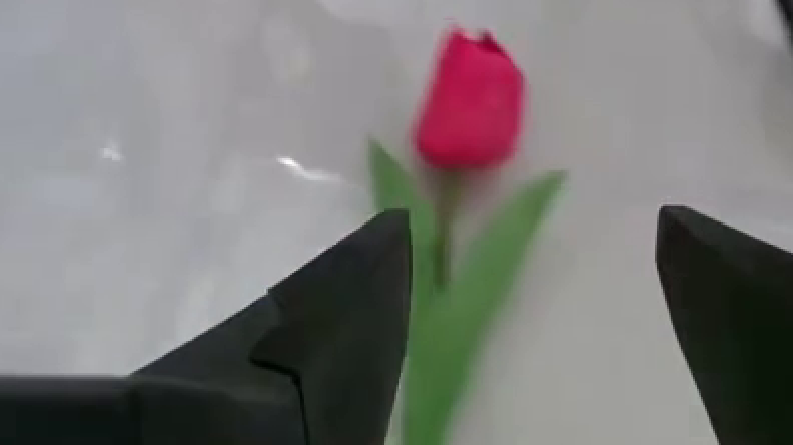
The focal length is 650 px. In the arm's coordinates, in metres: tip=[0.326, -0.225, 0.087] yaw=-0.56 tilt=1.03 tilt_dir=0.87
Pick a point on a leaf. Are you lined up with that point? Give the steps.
Leaf: pixel (449, 333)
Where the gripper would land, going straight down: (438, 393)
Gap right in the image: about 0.002 m
Gap up in the image: about 0.016 m
Image right, in the arm's axes = (cos(yaw), sin(yaw)) = (cos(-0.56), sin(-0.56)) = (0.847, -0.531)
Image up, in the arm's axes = (-sin(yaw), cos(yaw)) = (0.531, 0.847)
Move = gap right * image right + gap up * image up = 0.002 * (0.847, -0.531) + 0.016 * (0.531, 0.847) = (0.010, 0.012) m
Target = tip + move = (0.326, -0.225) + (0.010, 0.012) = (0.336, -0.213) m
Distance to move = sqrt(0.010^2 + 0.012^2) = 0.016 m
Lined up (within 0.02 m)? 0.016 < 0.02, so yes
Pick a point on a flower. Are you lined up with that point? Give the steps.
Flower: pixel (471, 115)
Where the gripper would land, going straight down: (438, 393)
Gap right in the image: about 0.001 m
Gap up in the image: about 0.069 m
Image right, in the arm's axes = (cos(yaw), sin(yaw)) = (cos(-0.56), sin(-0.56)) = (0.847, -0.531)
Image up, in the arm's axes = (-sin(yaw), cos(yaw)) = (0.531, 0.847)
Move = gap right * image right + gap up * image up = 0.001 * (0.847, -0.531) + 0.069 * (0.531, 0.847) = (0.037, 0.058) m
Target = tip + move = (0.326, -0.225) + (0.037, 0.058) = (0.363, -0.167) m
Distance to move = sqrt(0.037^2 + 0.058^2) = 0.069 m
Lined up (within 0.02 m)? 0.069 >= 0.02, so no
